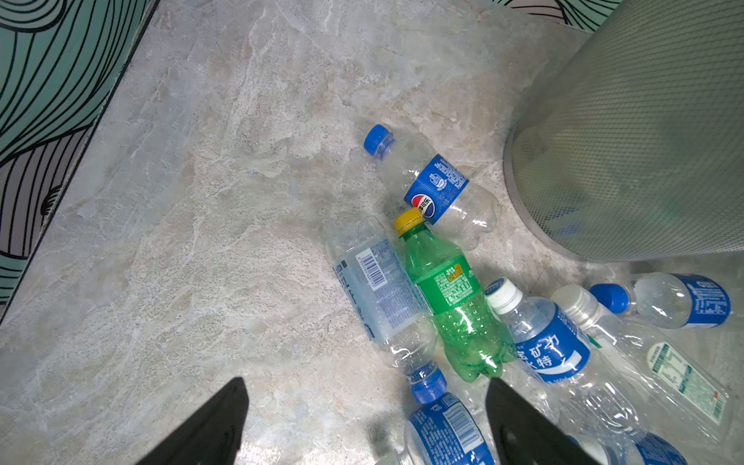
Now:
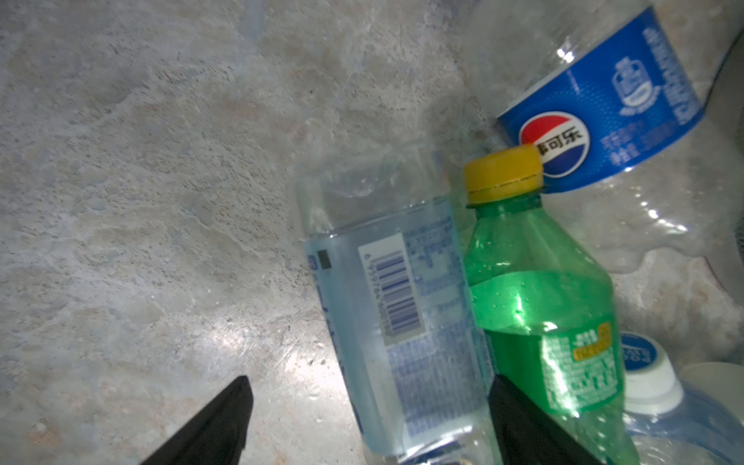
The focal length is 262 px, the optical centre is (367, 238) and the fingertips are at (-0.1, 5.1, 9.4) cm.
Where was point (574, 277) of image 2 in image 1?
[443, 250]
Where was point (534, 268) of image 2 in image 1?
[427, 251]
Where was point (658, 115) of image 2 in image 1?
[449, 188]
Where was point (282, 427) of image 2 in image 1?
[336, 381]
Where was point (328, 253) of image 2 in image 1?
[344, 261]
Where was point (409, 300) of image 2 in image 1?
[378, 271]
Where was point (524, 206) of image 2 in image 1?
[419, 229]
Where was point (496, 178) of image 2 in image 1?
[404, 222]
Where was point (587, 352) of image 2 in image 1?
[453, 276]
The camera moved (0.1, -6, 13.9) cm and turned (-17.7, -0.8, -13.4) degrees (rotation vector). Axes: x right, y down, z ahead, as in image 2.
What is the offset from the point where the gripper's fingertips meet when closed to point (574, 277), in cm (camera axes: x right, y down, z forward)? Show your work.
Same point in image 1: (443, 250)
Lens distortion: small
Without the rotation = (443, 250) rotated by (17.7, 0.8, 13.4) degrees = (453, 187)
Shift in x = 453 − 574 = -121 px
Pixels from centre = 453 − 367 = 86 px
Depth = (focal length × move right − pixels from centre × move ahead) / shift = (262 × 0.1 − 86 × 13.9) / (-121) = (26.2 − 1195.4) / (-121) = -1169.2 / (-121) = 9.7 cm
Right of the camera ≈ 7.7 cm
Down from the camera ≈ 1.3 cm
From the fingertips = (right, down, depth) − fingertips = (7.7, 1.3, 9.7) − (-0.1, 5.1, 9.4) = (7.8, -3.8, 0.3) cm
Would closing now pinch that exact spot? no
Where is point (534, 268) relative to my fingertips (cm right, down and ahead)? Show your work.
Same point in image 1: (427, 251)
Lens distortion: small
Without the rotation = (427, 251) rotated by (17.7, 0.8, 13.4) degrees = (437, 184)
Shift in x = 437 − 534 = -97 px
Pixels from centre = 437 − 367 = 70 px
Depth = (focal length × move right − pixels from centre × move ahead) / shift = (262 × 0.1 − 70 × 13.9) / (-97) = (26.2 − 973) / (-97) = -946.8 / (-97) = 9.8 cm
Right of the camera = (x − centre x) × depth / focal length = (534 − 367) × 9.8 / 262 = 6.2 cm
Down from the camera = (y − centre y) × depth / focal length = (268 − 238) × 9.8 / 262 = 1.1 cm
From the fingertips = (right, down, depth) − fingertips = (6.2, 1.1, 9.8) − (-0.1, 5.1, 9.4) = (6.3, -4.0, 0.4) cm
Would closing now pinch that exact spot? no
